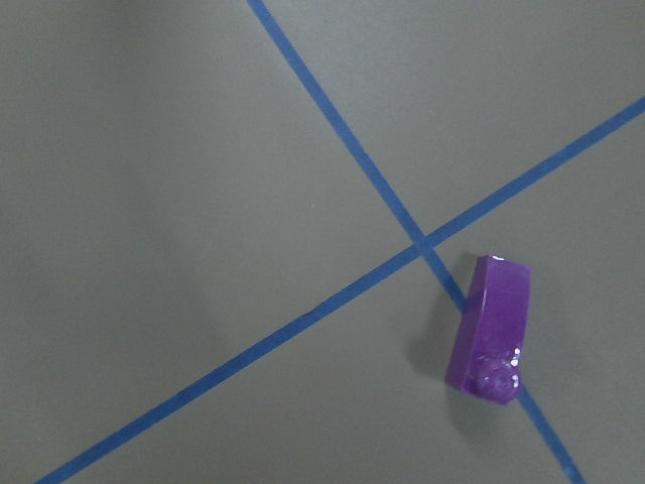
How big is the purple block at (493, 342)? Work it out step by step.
True size ≈ 9.3 cm
Opposite edges: (479, 397), (514, 262)
Apparent size = sqrt((514 - 479)^2 + (397 - 262)^2) = 139 px
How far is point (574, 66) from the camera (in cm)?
35.3
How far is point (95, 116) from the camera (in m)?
0.351
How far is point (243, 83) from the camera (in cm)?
35.3
